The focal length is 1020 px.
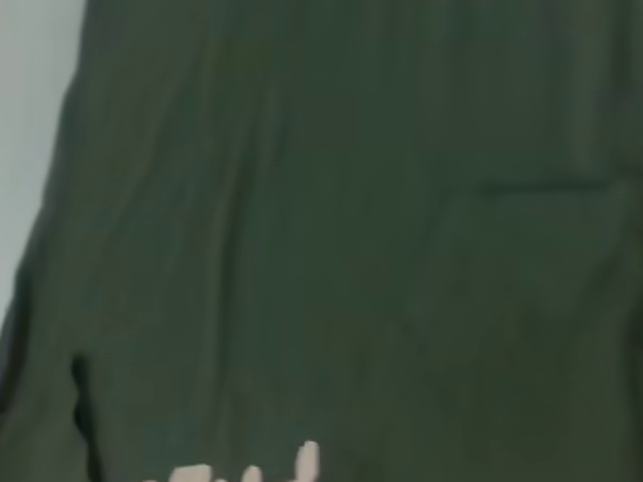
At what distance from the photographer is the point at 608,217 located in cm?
34.9

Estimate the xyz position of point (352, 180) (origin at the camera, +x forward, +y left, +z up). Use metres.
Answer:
(0.474, -0.015, 0.028)

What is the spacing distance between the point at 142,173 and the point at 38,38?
1.182 feet

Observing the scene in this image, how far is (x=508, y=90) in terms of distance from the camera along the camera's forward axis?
0.416 m

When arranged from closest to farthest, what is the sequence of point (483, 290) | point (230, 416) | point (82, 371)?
point (483, 290) → point (230, 416) → point (82, 371)

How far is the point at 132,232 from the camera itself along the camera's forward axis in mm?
634

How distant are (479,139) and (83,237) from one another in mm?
351

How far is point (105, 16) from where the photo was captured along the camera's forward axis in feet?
2.713

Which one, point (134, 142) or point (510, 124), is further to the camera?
point (134, 142)

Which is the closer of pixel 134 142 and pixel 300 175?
pixel 300 175

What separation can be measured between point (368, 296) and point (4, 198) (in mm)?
505

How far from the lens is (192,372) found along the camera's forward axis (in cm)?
51.3

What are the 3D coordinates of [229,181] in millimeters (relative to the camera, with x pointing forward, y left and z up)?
(564, 51, 33)

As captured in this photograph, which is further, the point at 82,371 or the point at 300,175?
the point at 82,371

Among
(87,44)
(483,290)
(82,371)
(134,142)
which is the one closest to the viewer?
(483,290)

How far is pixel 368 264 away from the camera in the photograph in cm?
43.9

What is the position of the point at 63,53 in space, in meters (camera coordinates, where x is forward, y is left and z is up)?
(0.879, 0.221, 0.161)

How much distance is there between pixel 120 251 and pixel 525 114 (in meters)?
0.314

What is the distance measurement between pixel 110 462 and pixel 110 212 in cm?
19.0

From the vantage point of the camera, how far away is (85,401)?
23.19 inches

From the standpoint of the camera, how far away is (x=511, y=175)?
1.294 feet

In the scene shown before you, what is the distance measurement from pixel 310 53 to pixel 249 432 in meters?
0.212

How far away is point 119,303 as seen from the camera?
60.8 cm
